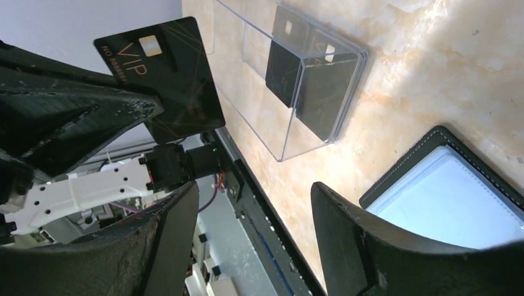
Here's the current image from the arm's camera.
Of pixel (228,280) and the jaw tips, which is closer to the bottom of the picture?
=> pixel (228,280)
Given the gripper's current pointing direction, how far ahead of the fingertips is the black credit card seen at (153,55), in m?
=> 0.055 m
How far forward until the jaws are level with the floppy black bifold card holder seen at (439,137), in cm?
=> 3.1 cm
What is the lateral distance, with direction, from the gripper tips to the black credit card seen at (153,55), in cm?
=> 5.6 cm to the left
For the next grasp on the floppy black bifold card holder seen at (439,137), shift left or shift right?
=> right
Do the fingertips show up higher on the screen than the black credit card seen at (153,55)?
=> no
